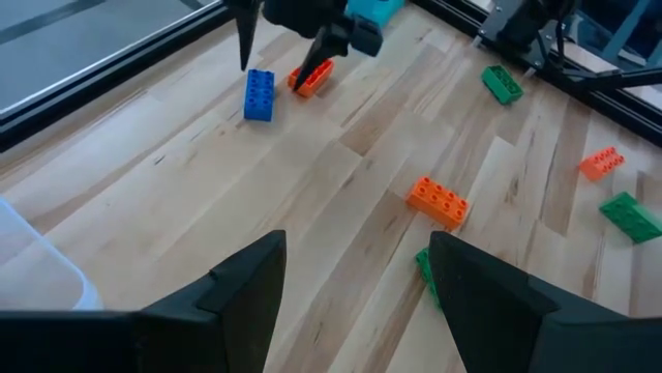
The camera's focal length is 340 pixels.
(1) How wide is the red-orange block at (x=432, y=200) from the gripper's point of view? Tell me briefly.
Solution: 3.5 centimetres, roughly.
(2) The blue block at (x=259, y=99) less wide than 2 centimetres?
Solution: no
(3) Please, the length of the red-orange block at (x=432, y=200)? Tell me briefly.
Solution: It's about 6.3 centimetres long.
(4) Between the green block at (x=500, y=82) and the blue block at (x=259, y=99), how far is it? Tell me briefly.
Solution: About 36.6 centimetres apart.
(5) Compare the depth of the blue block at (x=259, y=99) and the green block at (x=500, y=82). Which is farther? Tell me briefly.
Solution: The green block is further.
